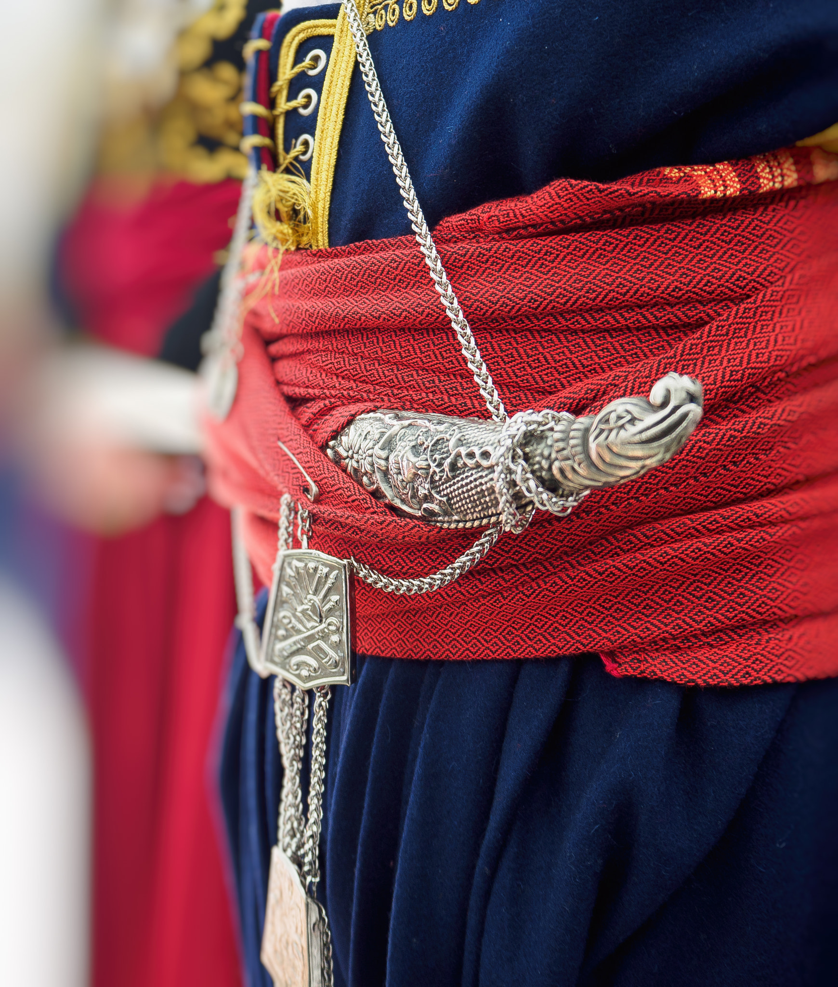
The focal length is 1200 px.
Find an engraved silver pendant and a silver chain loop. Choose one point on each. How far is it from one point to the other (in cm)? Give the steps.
Engraved silver pendant: pixel (309, 620), depth ≈ 45.9 cm
Silver chain loop: pixel (430, 580), depth ≈ 43.5 cm
Offset in the image plane ≈ 4.9 cm
Depth offset = 45.9 - 43.5 = 2.4 cm
Total distance = sqrt(offset in the image plane^2 + depth offset^2) = sqrt(4.9^2 + 2.4^2) = 5.5 cm
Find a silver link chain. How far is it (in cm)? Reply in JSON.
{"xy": [317, 790], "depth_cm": 48.3}
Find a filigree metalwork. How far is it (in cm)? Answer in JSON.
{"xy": [513, 456], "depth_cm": 38.1}
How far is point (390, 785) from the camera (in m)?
0.466
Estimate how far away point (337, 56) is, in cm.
47.6
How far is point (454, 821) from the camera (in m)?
0.442
